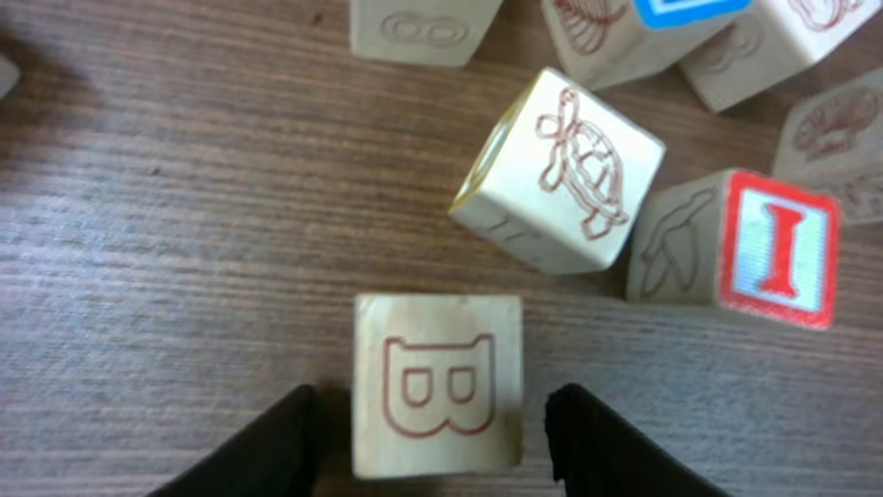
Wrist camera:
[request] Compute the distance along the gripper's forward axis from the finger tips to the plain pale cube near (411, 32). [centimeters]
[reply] 4.1 cm
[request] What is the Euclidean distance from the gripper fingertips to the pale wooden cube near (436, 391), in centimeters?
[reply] 2.0 cm
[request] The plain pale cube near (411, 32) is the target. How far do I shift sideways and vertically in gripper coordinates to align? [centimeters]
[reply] left: 0.6 cm, up: 7.2 cm
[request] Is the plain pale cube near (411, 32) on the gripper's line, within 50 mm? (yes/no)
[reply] no
